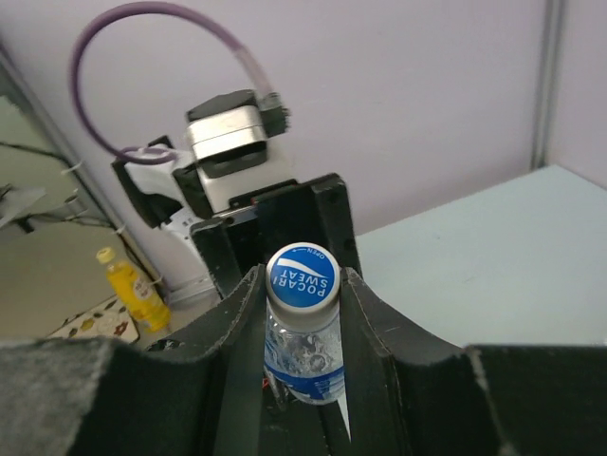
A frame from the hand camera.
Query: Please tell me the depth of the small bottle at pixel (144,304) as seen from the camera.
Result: 78.7 cm from the camera.
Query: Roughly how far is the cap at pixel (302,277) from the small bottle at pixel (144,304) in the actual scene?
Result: roughly 75.3 cm
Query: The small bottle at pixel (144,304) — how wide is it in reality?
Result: Around 6.1 cm across.
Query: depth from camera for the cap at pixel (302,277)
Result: 13.3 cm.
